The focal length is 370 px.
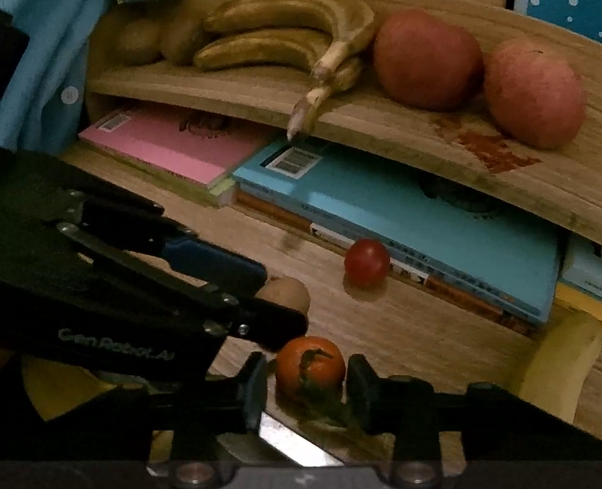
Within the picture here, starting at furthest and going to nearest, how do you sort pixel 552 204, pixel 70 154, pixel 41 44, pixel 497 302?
pixel 70 154
pixel 41 44
pixel 497 302
pixel 552 204

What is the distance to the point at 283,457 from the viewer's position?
131mm

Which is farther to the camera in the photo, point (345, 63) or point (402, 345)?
point (345, 63)

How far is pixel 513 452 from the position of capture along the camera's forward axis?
2.12 inches

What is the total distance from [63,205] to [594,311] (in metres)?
0.275

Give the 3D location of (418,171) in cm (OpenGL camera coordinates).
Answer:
(7.8, 5.0, -24.1)

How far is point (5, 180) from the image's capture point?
10.8 cm

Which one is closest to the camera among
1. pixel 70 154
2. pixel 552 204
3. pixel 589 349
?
pixel 589 349

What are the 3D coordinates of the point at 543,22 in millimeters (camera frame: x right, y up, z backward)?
(159, 152, -179)

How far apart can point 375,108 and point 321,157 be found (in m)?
0.056

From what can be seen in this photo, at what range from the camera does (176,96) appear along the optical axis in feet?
0.869

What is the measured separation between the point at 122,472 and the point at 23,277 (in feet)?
0.172

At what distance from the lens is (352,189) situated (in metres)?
0.231

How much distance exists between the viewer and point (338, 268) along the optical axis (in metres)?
0.216

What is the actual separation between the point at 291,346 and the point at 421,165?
0.116 m

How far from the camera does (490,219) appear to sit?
8.13 inches

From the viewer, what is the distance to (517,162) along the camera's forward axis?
0.570ft

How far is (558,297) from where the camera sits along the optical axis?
0.605ft

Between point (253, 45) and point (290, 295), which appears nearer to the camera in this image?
point (290, 295)

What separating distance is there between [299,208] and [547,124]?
15.5 centimetres

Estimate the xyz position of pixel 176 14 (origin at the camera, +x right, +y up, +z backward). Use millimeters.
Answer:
(-122, 229, -309)

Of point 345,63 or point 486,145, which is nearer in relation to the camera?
point 486,145

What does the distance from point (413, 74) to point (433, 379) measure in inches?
6.44
